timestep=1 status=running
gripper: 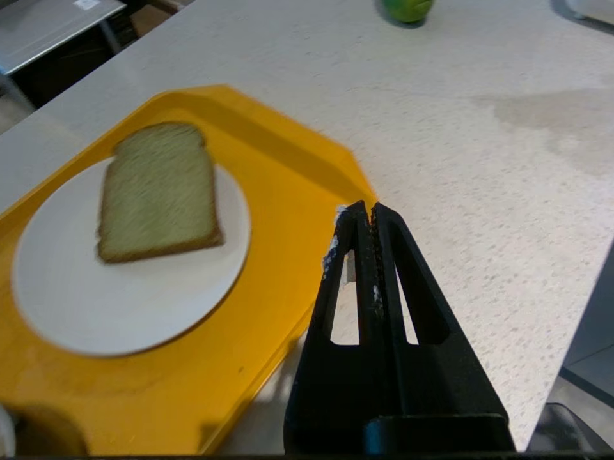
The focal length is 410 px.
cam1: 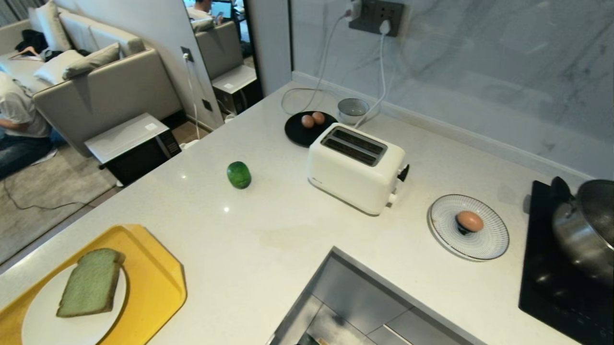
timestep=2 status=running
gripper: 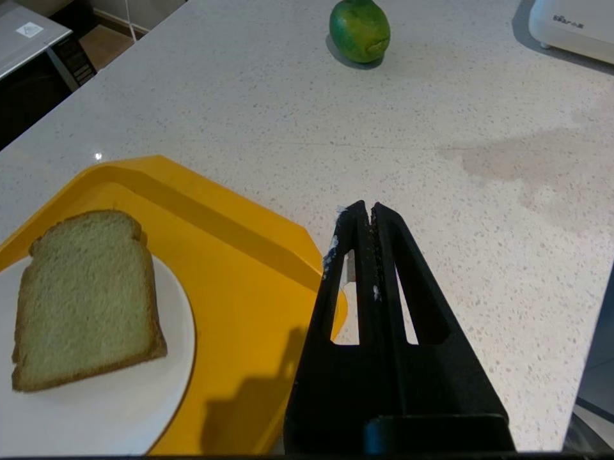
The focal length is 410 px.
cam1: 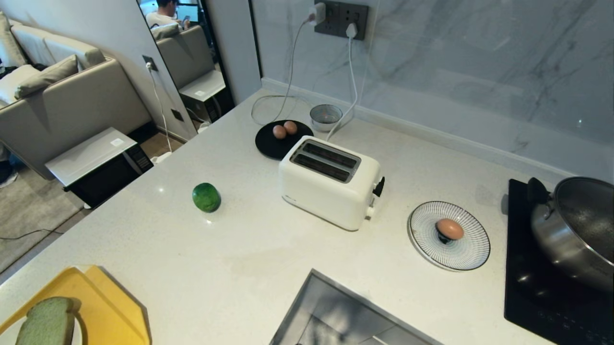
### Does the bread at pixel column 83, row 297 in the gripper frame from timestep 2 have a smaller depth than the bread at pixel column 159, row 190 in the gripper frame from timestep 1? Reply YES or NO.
YES

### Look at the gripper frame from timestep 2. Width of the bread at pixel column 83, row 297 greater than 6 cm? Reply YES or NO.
YES

